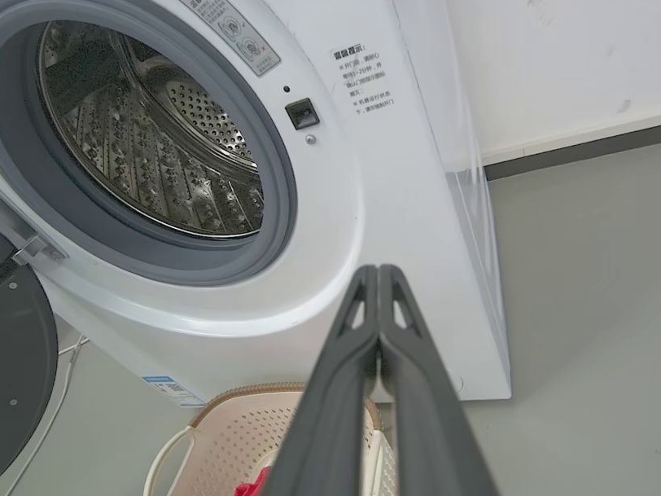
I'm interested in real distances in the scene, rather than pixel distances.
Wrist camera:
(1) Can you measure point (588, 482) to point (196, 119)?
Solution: I'd say 879 millimetres.
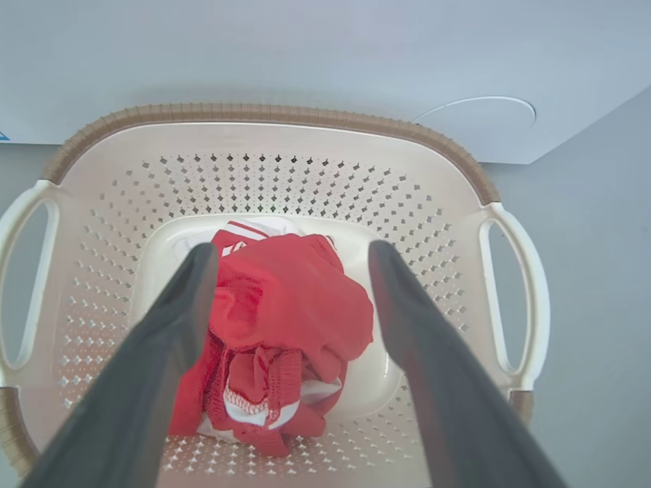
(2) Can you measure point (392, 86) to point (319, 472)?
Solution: I'd say 275 millimetres.
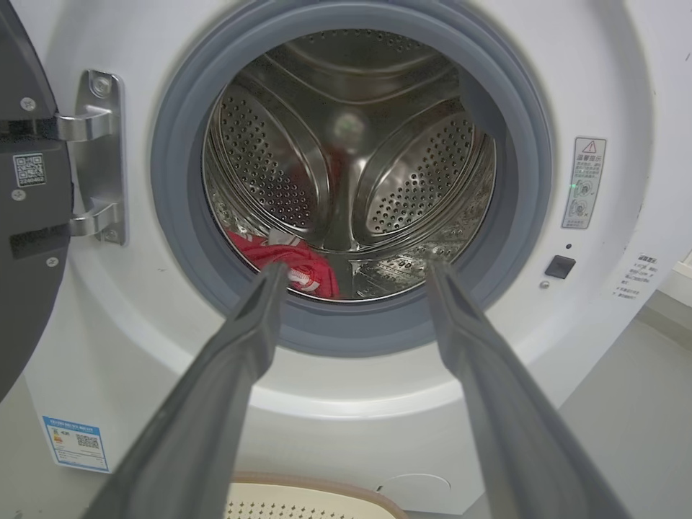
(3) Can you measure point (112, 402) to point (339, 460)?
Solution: I'd say 284 millimetres.
